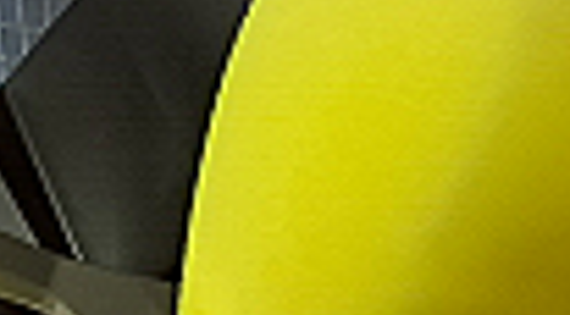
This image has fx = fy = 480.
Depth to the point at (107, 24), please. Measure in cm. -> Estimated at 39 cm.
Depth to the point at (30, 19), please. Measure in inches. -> Its depth is about 28 in.
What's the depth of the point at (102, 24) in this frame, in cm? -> 39 cm from the camera.
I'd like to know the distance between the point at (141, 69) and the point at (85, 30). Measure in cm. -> They're about 9 cm apart.
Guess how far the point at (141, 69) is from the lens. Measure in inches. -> I'd say 14 in.
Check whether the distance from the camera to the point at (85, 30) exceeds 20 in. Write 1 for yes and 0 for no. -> 0
